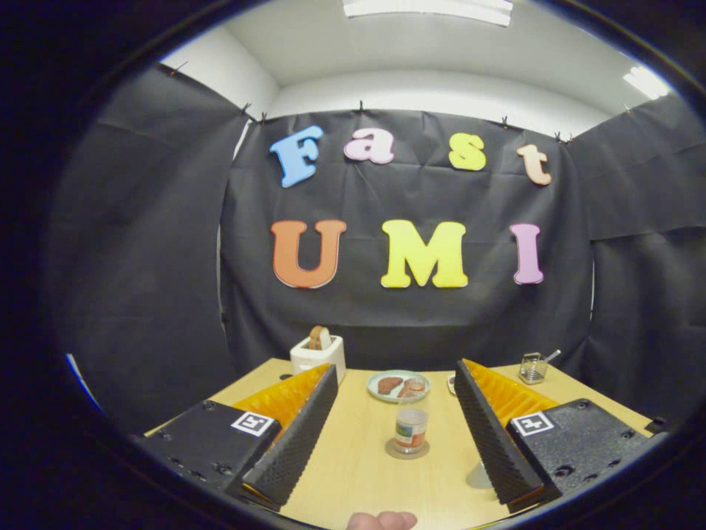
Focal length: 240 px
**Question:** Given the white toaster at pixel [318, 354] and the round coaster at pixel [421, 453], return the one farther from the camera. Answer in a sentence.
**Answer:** For the white toaster at pixel [318, 354] versus the round coaster at pixel [421, 453], the deeper object is the white toaster.

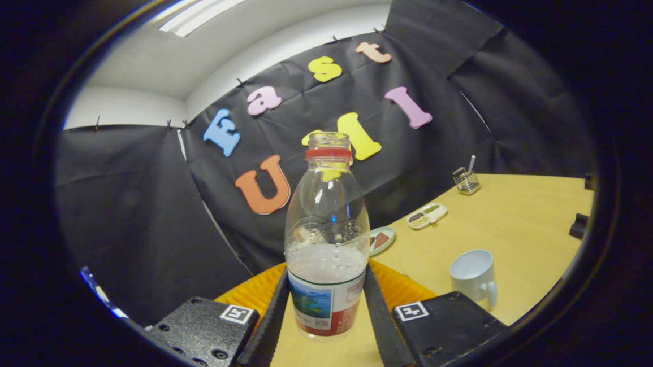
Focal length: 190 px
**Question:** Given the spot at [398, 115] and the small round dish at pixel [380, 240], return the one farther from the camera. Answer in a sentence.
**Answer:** For the spot at [398, 115] versus the small round dish at pixel [380, 240], the deeper object is the spot at [398, 115].

